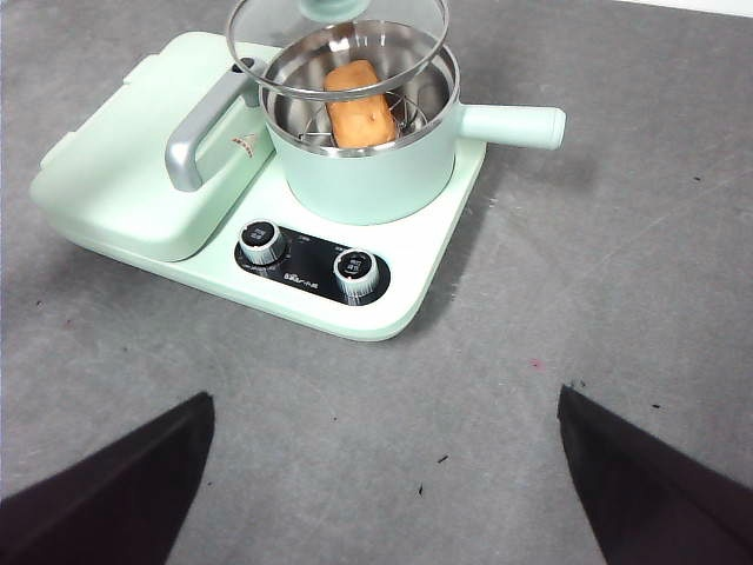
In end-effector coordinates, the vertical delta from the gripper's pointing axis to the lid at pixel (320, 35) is 102 millimetres up.
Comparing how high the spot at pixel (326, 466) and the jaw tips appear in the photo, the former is lower.
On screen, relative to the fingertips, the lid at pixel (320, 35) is higher.
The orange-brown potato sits 317 millimetres from the gripper's fingertips.
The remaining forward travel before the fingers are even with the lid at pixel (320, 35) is 381 millimetres.
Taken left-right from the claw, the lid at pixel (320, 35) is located 54 millimetres left.
